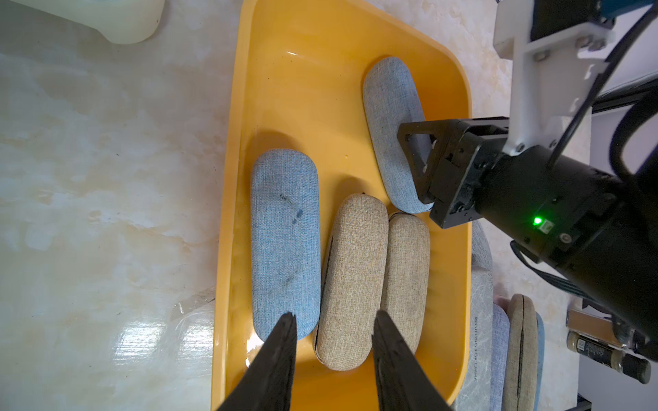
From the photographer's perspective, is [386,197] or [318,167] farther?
[386,197]

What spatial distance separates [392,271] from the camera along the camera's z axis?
0.243m

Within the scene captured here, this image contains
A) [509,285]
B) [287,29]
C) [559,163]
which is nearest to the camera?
[559,163]

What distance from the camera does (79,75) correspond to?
0.537ft

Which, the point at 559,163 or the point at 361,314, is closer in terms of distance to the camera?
the point at 559,163

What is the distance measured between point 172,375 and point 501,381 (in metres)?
0.364

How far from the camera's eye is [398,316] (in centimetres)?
24.4

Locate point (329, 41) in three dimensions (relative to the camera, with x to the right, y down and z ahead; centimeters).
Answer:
(-0.1, -14.7, 23.0)

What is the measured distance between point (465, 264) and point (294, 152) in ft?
0.695

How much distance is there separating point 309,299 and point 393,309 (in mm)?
101

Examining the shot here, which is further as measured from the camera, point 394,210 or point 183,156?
point 394,210

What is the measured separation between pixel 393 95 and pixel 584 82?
5.80 inches

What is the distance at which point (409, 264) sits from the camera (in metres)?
0.248

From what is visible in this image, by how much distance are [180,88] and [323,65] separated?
0.138 metres

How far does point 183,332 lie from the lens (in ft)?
0.620

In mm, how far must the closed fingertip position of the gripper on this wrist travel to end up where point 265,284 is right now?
106

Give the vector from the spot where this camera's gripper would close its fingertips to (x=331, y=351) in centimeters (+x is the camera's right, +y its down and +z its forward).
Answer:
(0.1, 7.9, 11.3)

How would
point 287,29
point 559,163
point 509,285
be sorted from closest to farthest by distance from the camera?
1. point 559,163
2. point 287,29
3. point 509,285

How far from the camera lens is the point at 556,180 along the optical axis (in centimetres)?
13.4

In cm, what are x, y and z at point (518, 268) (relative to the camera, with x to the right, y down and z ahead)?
(34.9, 12.2, 42.6)

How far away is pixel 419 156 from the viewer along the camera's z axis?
0.216 metres

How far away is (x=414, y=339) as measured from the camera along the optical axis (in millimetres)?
252

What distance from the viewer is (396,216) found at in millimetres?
266

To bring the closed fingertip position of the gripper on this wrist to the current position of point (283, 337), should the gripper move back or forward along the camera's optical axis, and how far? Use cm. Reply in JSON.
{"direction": "back", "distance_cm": 1.7}

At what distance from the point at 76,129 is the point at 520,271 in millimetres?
623

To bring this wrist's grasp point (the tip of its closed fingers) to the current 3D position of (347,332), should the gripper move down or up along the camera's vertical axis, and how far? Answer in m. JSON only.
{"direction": "down", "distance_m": 0.065}

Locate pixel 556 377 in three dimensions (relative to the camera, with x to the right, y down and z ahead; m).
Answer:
(0.483, 0.359, 0.490)
